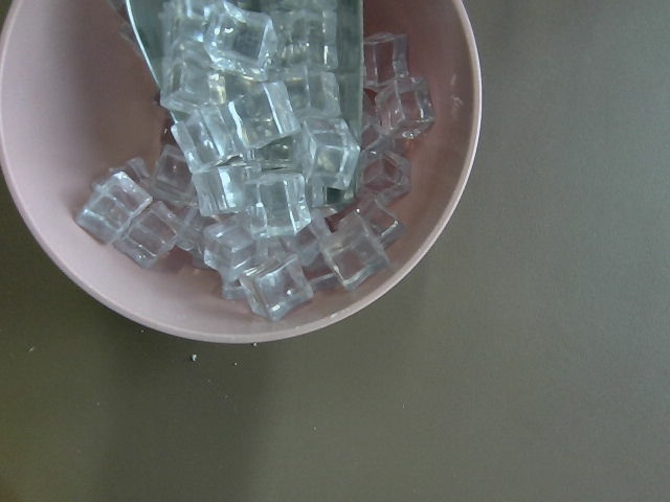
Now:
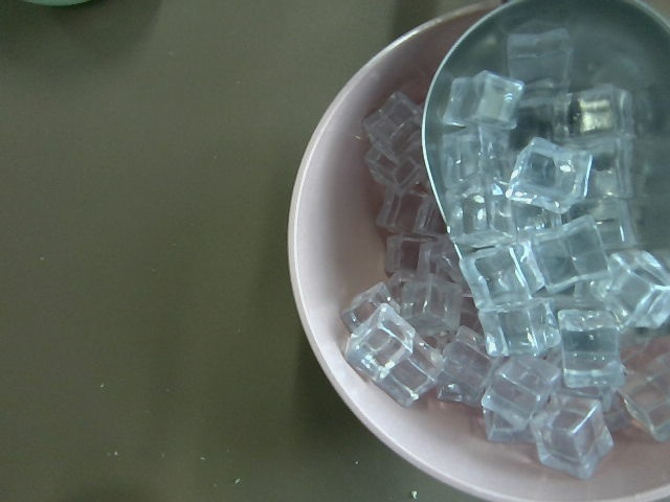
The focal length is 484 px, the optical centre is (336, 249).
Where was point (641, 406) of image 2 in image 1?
[337, 263]
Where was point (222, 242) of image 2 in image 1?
hidden
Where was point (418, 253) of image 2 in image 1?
hidden
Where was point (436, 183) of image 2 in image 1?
[147, 49]
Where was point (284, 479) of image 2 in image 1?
[75, 347]
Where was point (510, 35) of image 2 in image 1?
out of view
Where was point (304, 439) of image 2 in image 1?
[93, 311]
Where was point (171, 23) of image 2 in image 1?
out of view
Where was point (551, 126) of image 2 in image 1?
out of view
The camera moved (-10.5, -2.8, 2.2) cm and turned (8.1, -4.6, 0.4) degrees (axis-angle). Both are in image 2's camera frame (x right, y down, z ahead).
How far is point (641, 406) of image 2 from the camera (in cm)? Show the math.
In image 1: (337, 263)
Lens distortion: small
Corrected for the turn = (337, 263) rotated by (-8.1, 4.6, -0.4) degrees = (377, 332)
Shift in x = 377 - 641 = -264 px
Pixels from centre = 377 - 336 = 41 px
Depth = (focal length * move right - pixels from centre * move ahead) / shift = (484 * (-10.5) - 41 * 2.2) / (-264) = (-5082 - 90.2) / (-264) = -5172.2 / (-264) = 19.6 cm
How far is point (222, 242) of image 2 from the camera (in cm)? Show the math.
In image 1: hidden, so can't triangulate
Depth by eye ≈ 29.6 cm
